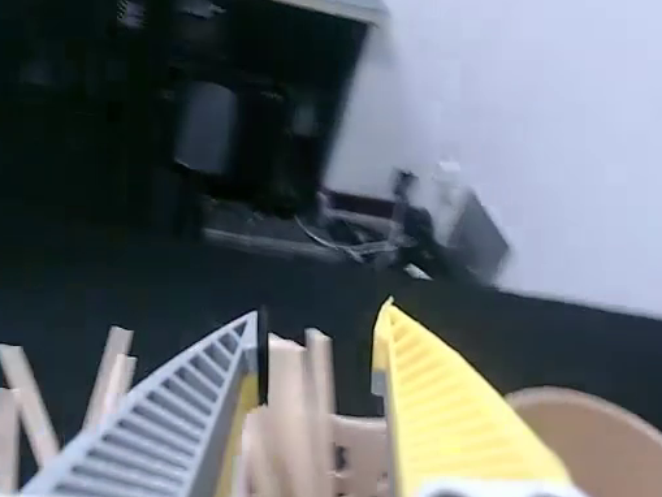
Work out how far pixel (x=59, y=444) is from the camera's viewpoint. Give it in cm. 34.4
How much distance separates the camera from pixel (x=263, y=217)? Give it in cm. 170.7
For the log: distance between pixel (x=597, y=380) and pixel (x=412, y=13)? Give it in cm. 123.8
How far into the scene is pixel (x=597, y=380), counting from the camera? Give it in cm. 52.1
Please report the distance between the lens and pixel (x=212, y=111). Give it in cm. 83.5
